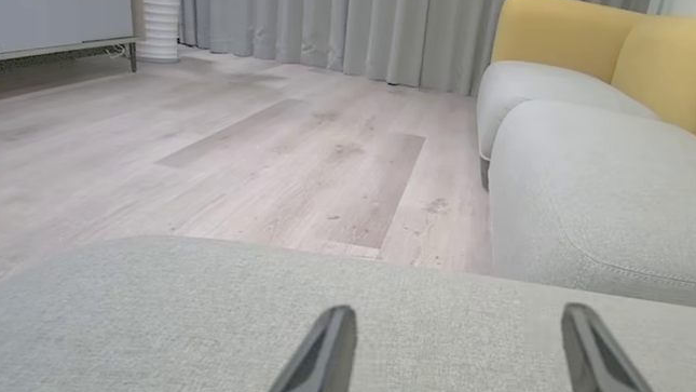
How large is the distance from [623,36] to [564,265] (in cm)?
232.1

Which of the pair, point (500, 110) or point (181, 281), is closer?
point (181, 281)

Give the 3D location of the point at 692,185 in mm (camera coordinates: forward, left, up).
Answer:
(749, -531, 25)

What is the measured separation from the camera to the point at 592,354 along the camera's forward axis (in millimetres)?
82

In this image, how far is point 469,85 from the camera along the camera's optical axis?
3.60 metres

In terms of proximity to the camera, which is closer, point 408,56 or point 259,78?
point 259,78

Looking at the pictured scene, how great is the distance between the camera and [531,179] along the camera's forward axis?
0.89 metres

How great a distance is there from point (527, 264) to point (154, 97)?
2083 mm

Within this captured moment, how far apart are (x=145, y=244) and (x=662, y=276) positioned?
0.52 metres

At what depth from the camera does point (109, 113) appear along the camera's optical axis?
2.13m

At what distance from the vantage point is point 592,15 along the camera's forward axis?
2.52m

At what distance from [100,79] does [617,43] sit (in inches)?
93.64

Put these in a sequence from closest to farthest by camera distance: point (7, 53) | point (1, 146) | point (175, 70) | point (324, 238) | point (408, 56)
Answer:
point (324, 238), point (1, 146), point (7, 53), point (175, 70), point (408, 56)

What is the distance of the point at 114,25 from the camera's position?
105.86 inches

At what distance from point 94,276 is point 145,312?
67mm

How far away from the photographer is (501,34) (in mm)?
2759

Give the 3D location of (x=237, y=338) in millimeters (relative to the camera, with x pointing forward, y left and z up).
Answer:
(309, 62, -81)

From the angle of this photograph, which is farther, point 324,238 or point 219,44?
point 219,44

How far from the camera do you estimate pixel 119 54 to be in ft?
10.29

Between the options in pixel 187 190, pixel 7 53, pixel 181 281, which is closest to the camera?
pixel 181 281

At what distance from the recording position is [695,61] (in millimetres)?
1618

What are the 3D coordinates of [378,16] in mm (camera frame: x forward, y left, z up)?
(3594, -210, 1129)

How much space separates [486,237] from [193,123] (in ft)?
4.04
